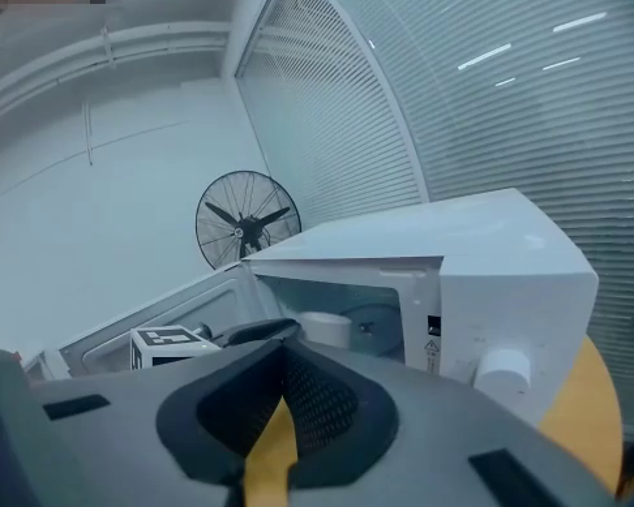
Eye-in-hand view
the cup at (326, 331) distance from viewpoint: 25.5 cm.
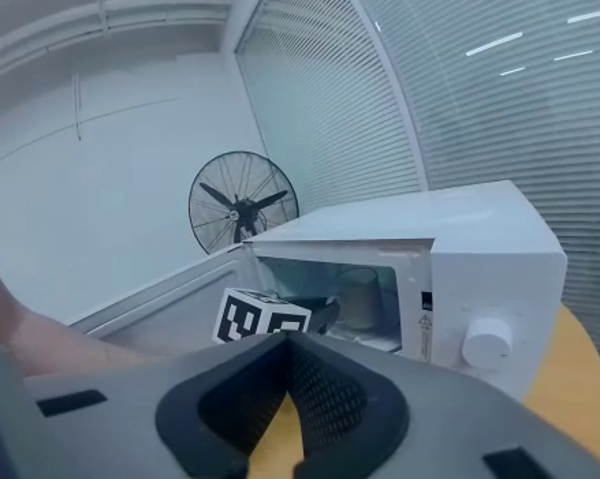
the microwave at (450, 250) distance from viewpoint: 13.4 cm.
